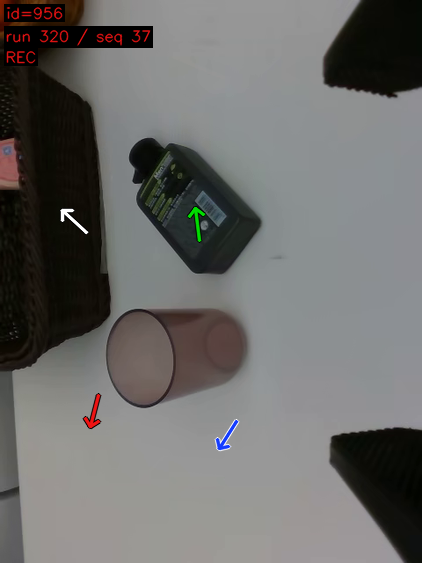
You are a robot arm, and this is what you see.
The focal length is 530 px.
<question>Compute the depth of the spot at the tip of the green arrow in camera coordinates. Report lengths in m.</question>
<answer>0.432 m.</answer>
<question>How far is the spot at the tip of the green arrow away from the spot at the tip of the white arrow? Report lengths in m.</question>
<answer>0.143 m.</answer>
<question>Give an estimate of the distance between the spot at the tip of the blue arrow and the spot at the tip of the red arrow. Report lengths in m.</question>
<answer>0.168 m.</answer>
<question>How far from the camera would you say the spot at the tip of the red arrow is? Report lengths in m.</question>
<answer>0.553 m.</answer>
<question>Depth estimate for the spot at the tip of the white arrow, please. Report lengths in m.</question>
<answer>0.499 m.</answer>
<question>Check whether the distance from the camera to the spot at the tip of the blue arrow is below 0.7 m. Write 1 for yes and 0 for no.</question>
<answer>1</answer>
